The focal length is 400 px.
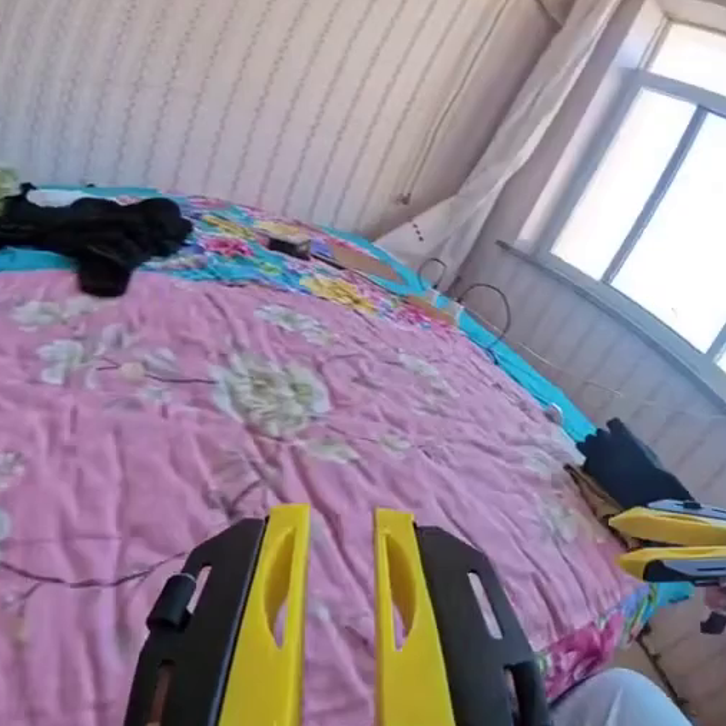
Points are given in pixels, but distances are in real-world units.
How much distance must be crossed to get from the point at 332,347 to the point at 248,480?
41.4 centimetres

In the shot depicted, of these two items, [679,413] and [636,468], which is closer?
[636,468]

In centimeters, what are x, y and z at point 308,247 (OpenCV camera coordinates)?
(-18.0, -40.4, 140.0)

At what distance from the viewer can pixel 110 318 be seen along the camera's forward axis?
1.894 feet

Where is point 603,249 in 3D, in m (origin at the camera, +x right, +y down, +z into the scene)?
(1.259, -0.691, 1.996)

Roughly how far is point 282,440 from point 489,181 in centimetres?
210.1

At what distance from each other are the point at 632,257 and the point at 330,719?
2.333 meters

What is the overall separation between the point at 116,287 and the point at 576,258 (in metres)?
2.208

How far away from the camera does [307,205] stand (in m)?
2.090

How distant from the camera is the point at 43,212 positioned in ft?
2.817

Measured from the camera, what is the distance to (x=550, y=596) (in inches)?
16.70

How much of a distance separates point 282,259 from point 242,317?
550mm

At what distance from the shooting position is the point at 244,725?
0.150 ft

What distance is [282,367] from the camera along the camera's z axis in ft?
2.133

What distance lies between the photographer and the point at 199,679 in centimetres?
5.3

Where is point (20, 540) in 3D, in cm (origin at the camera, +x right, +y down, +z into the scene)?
(-27.6, 11.5, 22.9)

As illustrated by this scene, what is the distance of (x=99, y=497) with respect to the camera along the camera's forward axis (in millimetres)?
302

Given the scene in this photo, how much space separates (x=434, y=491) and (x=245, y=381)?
1.014 ft

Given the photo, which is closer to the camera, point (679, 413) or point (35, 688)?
point (35, 688)

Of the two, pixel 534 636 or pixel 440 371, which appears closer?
pixel 534 636

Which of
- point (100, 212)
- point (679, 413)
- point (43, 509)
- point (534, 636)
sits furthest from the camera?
point (679, 413)

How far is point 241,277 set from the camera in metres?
0.979

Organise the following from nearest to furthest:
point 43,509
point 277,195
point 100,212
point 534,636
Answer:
point 43,509 < point 534,636 < point 100,212 < point 277,195
